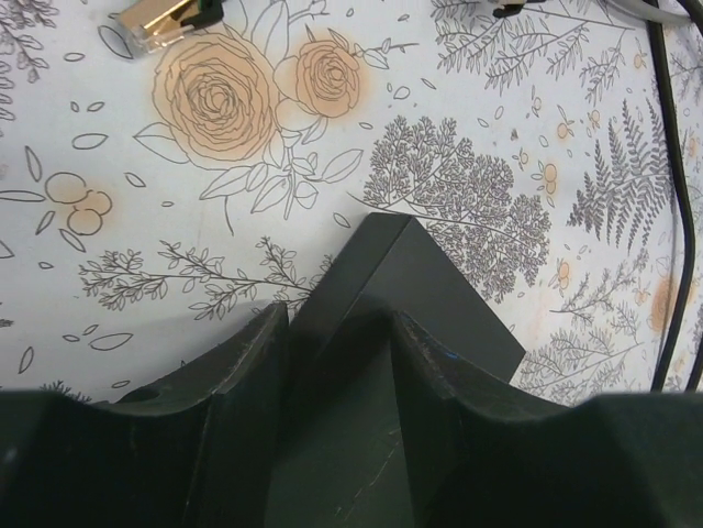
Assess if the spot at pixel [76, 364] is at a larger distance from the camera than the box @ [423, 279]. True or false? False.
